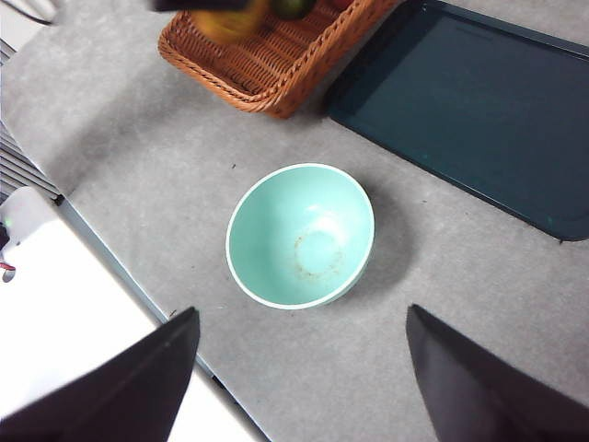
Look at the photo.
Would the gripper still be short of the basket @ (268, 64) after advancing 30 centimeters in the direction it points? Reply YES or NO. YES
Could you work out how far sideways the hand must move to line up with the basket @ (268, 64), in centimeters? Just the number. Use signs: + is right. -3.7
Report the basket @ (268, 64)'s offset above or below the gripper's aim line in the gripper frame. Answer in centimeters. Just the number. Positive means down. -6.6
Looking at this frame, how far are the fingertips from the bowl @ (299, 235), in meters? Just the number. 0.254
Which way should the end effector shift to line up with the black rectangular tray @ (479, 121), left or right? right
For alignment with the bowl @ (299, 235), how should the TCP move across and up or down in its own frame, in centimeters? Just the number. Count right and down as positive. -0.3, 7.7
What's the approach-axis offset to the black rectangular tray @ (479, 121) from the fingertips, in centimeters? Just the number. 26.4
